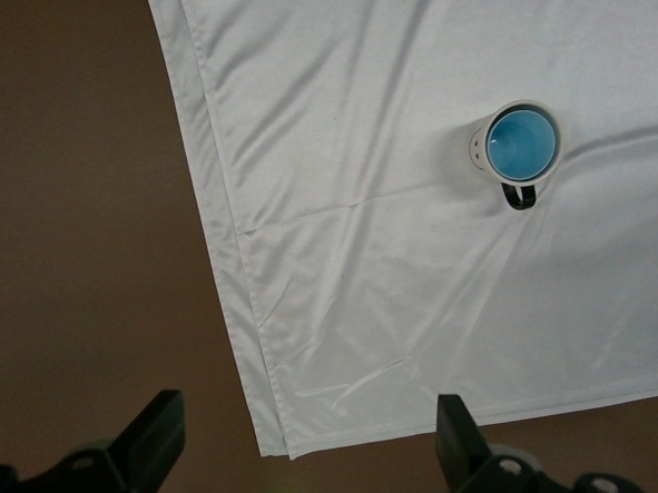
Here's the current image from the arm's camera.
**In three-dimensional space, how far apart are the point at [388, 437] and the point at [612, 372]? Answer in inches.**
13.4 inches

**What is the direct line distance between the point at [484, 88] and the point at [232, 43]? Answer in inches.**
13.0 inches

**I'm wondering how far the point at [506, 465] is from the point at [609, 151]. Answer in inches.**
23.3 inches

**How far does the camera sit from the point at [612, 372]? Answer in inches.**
24.0 inches

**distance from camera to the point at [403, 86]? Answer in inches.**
21.8 inches

